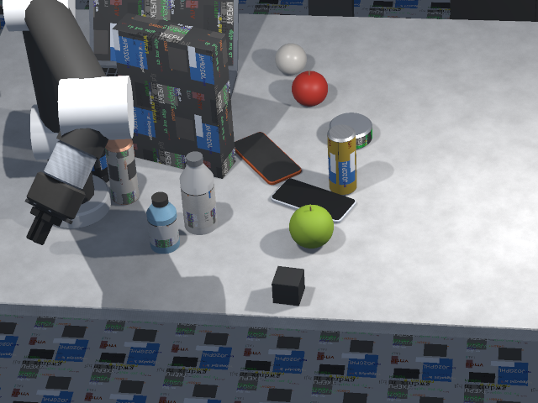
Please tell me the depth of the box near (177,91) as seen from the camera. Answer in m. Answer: 3.26
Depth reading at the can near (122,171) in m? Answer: 3.25
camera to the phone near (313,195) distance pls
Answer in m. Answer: 3.29
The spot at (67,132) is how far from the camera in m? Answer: 2.75
